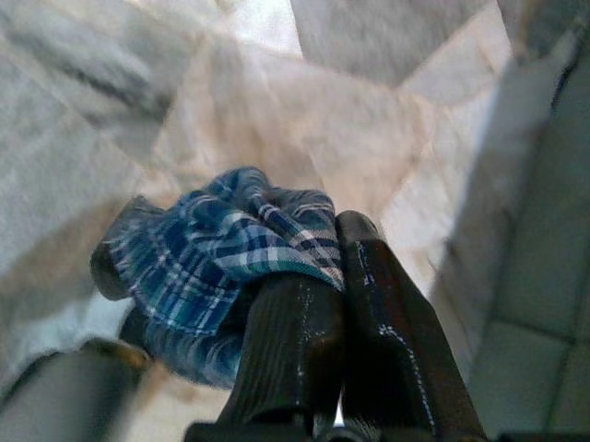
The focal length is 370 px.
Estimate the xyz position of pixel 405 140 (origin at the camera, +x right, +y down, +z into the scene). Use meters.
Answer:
(0.220, -0.154, 0.747)

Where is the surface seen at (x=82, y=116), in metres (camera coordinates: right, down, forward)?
(-0.341, -0.162, 0.594)

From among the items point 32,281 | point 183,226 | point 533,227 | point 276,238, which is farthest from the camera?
point 533,227

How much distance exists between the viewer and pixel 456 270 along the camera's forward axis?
790mm

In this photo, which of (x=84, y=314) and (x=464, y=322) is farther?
(x=464, y=322)

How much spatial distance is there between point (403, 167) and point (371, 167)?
0.238 ft

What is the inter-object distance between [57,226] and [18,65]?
0.837 ft

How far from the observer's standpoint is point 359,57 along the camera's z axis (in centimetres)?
72.4

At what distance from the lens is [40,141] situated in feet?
1.892

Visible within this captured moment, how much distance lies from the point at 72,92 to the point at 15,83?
7.8cm

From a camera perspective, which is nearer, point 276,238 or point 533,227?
point 276,238

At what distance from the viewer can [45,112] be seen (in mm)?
581

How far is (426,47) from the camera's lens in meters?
0.769

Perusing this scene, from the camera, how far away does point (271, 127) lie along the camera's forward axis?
67.5cm

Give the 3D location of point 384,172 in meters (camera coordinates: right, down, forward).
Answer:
(0.175, -0.088, 0.731)

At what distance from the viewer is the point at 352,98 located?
71.7cm

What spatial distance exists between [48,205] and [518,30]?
39.50 inches

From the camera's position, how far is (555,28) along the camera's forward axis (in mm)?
853

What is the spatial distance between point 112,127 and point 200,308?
60.6 cm

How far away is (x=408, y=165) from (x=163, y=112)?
471 mm

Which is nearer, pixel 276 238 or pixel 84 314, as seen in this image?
pixel 276 238

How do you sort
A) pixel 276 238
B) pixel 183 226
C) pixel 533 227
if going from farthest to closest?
pixel 533 227, pixel 183 226, pixel 276 238

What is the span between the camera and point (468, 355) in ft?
2.637
